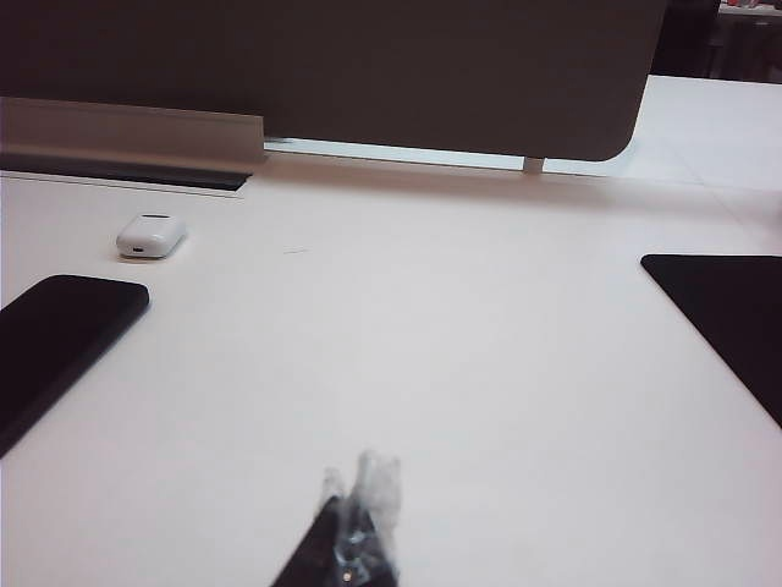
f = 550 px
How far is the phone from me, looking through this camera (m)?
about 0.353 metres
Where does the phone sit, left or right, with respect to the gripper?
left
